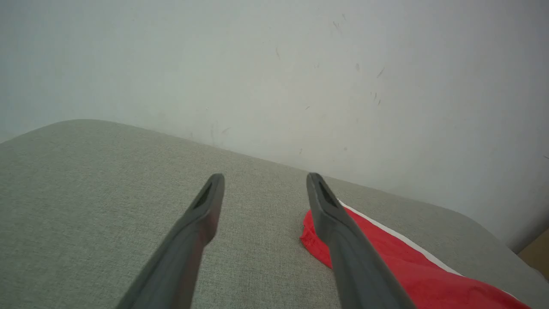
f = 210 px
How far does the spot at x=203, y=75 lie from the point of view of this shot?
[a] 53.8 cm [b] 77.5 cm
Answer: a
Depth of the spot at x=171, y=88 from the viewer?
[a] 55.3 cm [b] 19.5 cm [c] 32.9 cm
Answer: a
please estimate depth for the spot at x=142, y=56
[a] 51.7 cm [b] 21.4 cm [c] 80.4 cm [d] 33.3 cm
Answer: a
